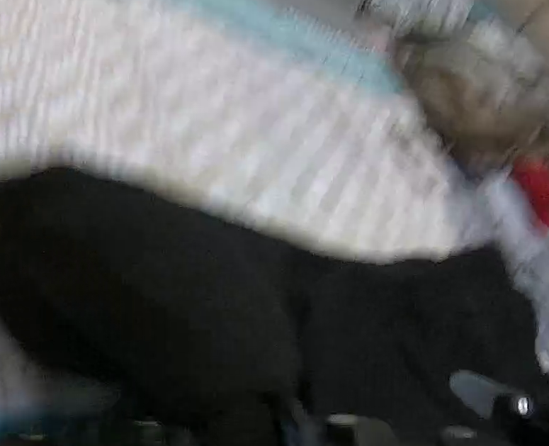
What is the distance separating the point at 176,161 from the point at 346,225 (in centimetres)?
14.8

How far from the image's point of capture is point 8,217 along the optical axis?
5.99 inches

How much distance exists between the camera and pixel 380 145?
554 millimetres

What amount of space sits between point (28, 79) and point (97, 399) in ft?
0.612

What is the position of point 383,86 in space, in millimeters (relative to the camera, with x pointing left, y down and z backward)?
(-144, -180, -678)

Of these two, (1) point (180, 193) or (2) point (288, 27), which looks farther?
(2) point (288, 27)

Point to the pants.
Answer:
[235, 281]

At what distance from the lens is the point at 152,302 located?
137mm

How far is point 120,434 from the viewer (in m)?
0.089

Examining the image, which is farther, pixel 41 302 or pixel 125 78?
pixel 125 78

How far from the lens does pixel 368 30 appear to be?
0.796m

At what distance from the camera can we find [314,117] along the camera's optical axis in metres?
0.477

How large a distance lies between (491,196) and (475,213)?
35 mm

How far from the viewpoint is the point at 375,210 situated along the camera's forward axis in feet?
1.484

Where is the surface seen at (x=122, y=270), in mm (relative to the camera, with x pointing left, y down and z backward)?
(41, 13, -141)

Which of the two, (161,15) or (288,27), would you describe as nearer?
(161,15)

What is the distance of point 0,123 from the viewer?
24.0 centimetres

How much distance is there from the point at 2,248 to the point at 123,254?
1.68 inches
